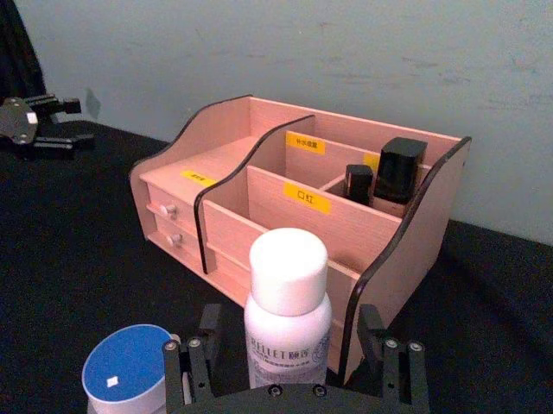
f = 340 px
sensor-to-surface at (x=282, y=170) distance: 378 mm
camera range to the facial cleanser near (x=287, y=314): 144 mm
viewer distance to the surface at (x=422, y=304): 310 mm
camera depth of the surface at (x=175, y=288): 335 mm
